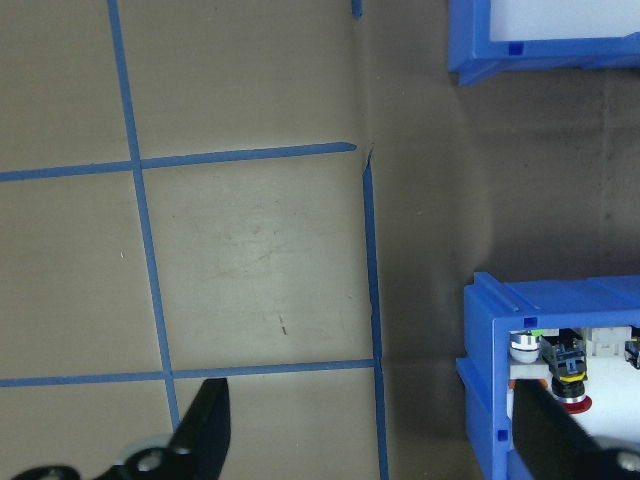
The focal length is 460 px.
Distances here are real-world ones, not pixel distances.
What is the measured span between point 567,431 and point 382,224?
379 mm

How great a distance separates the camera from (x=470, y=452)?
527 mm

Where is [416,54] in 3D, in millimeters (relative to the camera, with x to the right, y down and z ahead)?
(90, -182, 452)

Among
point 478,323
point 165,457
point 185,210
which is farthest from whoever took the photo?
point 185,210

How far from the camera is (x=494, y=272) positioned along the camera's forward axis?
488 mm

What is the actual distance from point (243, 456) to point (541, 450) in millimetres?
490

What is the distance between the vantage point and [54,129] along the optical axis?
1.586 ft

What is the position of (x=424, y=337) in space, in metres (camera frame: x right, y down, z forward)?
(0.109, 0.106, 0.504)

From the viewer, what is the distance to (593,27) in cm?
42.1

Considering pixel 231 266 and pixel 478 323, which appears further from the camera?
pixel 231 266

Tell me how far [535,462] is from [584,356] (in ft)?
1.19

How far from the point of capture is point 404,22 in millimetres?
447

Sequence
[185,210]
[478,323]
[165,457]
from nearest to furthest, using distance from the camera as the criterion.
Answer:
1. [165,457]
2. [478,323]
3. [185,210]

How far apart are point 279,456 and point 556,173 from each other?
17.14 inches

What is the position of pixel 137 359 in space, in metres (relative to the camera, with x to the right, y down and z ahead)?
(-0.212, 0.135, 0.526)

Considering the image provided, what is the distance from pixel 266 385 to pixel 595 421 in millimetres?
353

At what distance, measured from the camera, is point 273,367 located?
1.706ft

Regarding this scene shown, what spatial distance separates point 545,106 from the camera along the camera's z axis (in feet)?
1.49

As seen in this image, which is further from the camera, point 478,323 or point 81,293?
point 81,293

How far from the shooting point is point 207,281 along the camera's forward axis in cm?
50.5

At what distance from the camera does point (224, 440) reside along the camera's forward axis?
136 mm

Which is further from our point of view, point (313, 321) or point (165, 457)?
point (313, 321)

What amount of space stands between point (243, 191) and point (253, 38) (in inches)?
5.97
